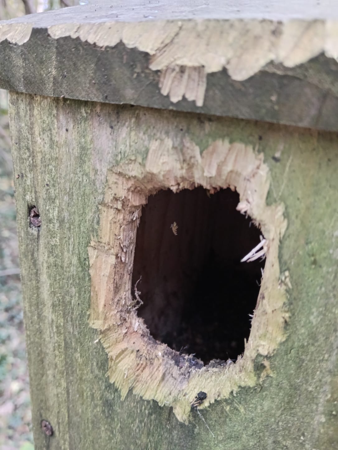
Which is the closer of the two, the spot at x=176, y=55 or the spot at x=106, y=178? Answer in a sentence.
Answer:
When the spot at x=176, y=55 and the spot at x=106, y=178 are compared by distance to the camera, the closer is the spot at x=176, y=55.
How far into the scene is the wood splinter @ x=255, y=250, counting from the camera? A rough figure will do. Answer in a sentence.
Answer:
The estimated depth of the wood splinter @ x=255, y=250 from the camera is 19 cm.
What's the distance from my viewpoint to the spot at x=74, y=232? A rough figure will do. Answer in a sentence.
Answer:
From the lens, the spot at x=74, y=232 is about 22 cm away.
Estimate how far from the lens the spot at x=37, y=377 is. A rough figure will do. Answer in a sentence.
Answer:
The estimated depth of the spot at x=37, y=377 from the camera is 27 cm.
